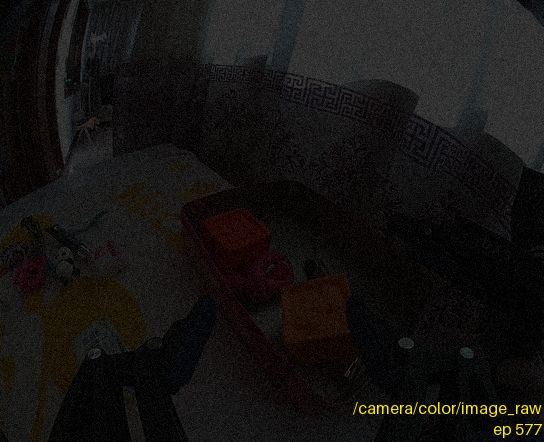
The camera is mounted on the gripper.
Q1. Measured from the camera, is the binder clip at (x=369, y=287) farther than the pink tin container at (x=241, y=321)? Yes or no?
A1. yes

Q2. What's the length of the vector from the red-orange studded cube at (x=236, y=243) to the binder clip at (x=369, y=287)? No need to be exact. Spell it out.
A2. seventeen centimetres

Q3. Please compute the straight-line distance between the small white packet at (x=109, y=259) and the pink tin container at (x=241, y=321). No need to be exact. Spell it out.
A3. sixteen centimetres

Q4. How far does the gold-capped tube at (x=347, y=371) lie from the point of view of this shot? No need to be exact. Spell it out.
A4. fifteen centimetres

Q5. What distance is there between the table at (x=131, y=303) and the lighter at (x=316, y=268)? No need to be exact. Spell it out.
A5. twenty-one centimetres

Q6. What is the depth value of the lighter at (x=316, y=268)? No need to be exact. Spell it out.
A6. twenty-five centimetres

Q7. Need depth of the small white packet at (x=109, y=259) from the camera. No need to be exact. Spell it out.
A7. nineteen centimetres

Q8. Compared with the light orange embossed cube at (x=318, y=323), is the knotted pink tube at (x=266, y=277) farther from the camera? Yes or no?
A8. yes

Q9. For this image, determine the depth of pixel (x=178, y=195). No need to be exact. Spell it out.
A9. thirty-six centimetres

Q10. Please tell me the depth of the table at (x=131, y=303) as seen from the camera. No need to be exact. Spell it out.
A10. nineteen centimetres

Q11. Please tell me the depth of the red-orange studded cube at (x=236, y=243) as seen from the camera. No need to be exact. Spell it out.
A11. twenty-one centimetres

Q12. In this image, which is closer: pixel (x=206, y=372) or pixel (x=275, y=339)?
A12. pixel (x=206, y=372)

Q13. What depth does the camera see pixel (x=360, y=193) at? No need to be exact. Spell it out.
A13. thirty-eight centimetres

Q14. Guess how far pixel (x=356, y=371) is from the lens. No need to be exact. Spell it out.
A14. fifteen centimetres

